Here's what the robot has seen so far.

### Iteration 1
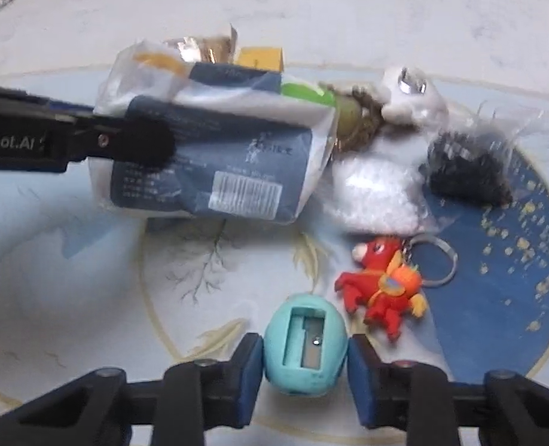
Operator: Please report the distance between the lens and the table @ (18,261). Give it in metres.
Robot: 0.248
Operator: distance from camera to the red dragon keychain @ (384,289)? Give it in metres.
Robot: 0.196
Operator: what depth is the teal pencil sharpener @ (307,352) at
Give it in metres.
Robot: 0.133

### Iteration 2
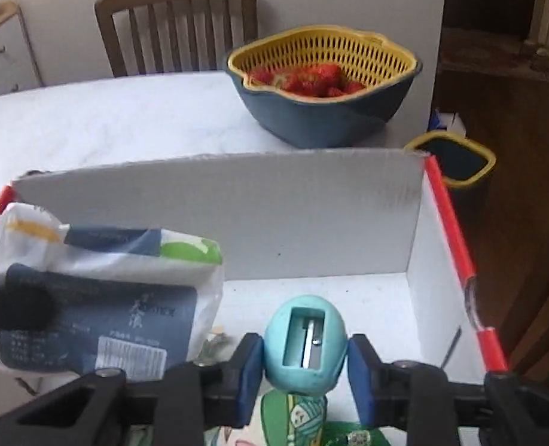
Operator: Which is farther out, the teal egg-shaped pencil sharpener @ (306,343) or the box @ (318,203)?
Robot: box
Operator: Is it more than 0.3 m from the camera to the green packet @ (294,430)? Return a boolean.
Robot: False
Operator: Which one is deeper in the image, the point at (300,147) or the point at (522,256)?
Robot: point at (522,256)
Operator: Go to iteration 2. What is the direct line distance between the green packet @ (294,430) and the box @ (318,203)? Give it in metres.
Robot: 0.141
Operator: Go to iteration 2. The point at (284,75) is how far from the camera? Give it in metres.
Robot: 0.428

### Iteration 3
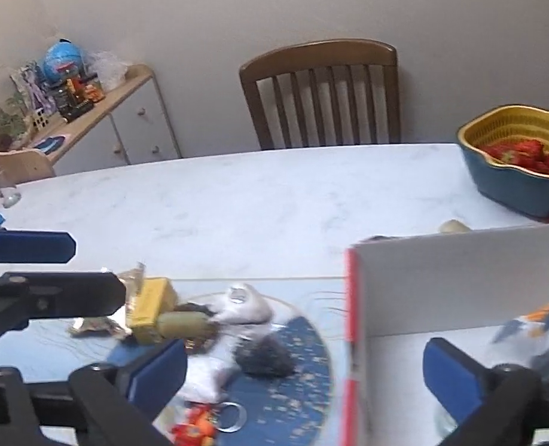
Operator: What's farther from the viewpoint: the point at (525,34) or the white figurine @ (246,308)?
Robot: point at (525,34)
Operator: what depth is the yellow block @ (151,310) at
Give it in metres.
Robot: 0.447
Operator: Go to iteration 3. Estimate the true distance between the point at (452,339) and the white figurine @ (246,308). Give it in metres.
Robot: 0.199

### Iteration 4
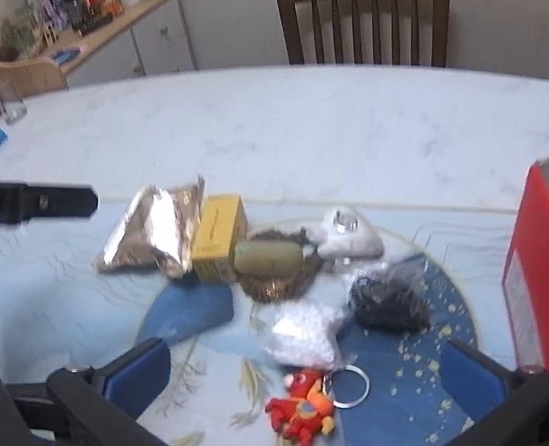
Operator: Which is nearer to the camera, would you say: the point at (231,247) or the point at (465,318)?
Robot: point at (465,318)
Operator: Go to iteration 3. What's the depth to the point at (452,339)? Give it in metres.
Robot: 0.369
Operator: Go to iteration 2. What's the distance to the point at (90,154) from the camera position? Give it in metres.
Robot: 0.484
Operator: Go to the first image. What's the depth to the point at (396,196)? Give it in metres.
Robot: 0.225
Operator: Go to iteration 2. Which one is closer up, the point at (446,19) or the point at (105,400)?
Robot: point at (105,400)
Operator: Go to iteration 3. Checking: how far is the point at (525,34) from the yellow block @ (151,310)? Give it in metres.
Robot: 1.266
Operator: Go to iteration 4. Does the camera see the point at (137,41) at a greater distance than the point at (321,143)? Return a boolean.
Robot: True
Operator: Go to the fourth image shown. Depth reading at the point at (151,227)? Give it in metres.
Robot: 0.369
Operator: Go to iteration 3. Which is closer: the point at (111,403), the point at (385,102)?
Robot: point at (111,403)
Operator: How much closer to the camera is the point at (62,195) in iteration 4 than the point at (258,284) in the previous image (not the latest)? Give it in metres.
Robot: 0.262
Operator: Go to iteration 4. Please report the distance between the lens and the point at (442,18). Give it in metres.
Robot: 1.018
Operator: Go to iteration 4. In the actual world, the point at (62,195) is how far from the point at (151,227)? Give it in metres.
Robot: 0.140
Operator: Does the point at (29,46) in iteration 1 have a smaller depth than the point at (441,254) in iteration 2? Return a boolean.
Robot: False
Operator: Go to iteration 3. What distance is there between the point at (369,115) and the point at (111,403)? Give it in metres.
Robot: 1.296
